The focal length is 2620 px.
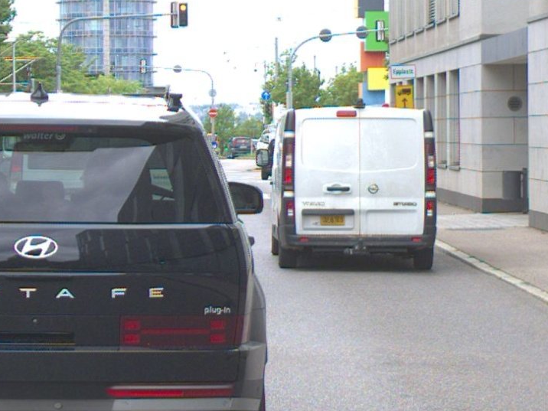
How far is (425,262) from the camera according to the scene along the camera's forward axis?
3286 centimetres

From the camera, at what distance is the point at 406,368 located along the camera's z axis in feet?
60.3

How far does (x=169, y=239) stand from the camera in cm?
965

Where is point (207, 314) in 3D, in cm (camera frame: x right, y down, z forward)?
(-25, 40, 973)

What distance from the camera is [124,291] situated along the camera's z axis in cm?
959

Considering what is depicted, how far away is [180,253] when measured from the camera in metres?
9.67

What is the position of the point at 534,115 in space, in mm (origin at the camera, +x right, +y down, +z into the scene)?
(4862, -1658, 49063)

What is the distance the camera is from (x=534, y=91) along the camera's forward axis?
49039 mm

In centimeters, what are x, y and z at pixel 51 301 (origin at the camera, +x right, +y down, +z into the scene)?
(-81, 35, 954)

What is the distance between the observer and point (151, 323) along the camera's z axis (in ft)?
31.6

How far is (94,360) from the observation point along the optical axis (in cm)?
959

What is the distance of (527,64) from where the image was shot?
4902 centimetres
